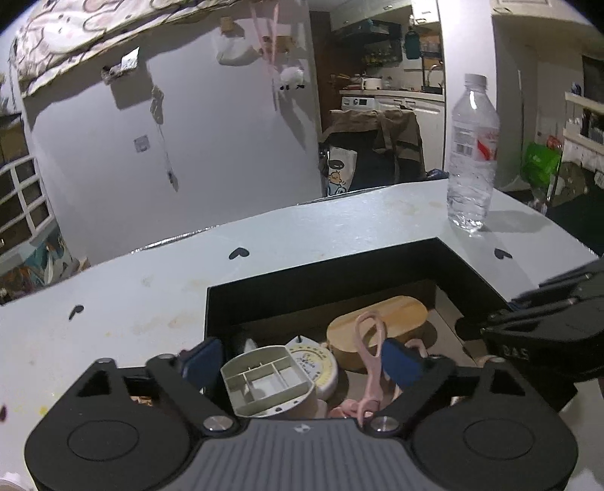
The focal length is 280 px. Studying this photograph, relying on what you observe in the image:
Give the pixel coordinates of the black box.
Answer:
[468, 264]

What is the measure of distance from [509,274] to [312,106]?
0.92 m

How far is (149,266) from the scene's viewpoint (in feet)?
1.17

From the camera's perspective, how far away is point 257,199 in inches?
41.16

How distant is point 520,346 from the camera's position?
9.7cm

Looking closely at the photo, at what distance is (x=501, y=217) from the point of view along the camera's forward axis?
367mm

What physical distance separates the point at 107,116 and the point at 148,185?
0.32 metres

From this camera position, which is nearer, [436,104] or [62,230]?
[62,230]

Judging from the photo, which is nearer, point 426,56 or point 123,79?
point 123,79

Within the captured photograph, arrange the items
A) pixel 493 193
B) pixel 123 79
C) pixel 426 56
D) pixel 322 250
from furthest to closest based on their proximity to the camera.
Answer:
pixel 426 56, pixel 123 79, pixel 493 193, pixel 322 250

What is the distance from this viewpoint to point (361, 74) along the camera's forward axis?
2471mm

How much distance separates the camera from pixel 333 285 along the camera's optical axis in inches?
8.67

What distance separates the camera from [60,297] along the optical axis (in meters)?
0.32

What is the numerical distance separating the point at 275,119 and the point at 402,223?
0.75m

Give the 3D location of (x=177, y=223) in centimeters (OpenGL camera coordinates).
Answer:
(-47.1, 19.8, -99.3)

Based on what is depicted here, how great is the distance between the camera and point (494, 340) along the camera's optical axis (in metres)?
0.12

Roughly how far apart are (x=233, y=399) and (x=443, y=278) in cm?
18.6

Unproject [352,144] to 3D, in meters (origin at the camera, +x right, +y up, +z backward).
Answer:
(0.187, 0.484, -0.951)
